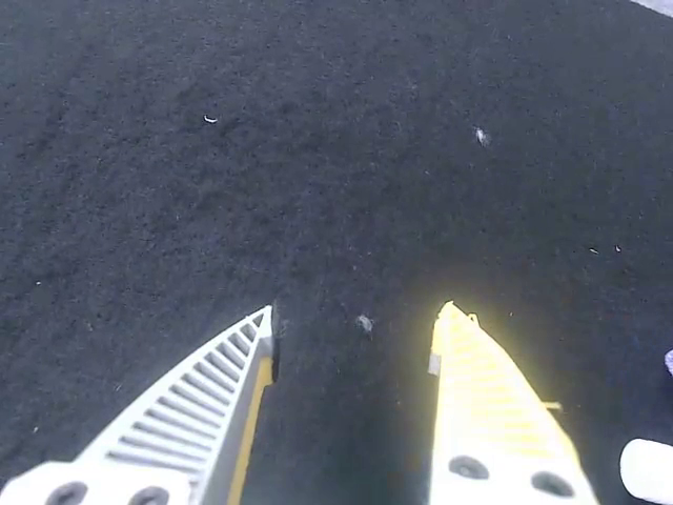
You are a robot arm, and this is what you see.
What's the depth of the spot at pixel (x=211, y=113) in this frame? approximately 0.236 m
Is the spot at pixel (x=188, y=334) more remote from the camera than the spot at pixel (x=186, y=68)? Answer yes or no. no
How far is the spot at pixel (x=164, y=210) from where the picture was taken? approximately 0.205 m
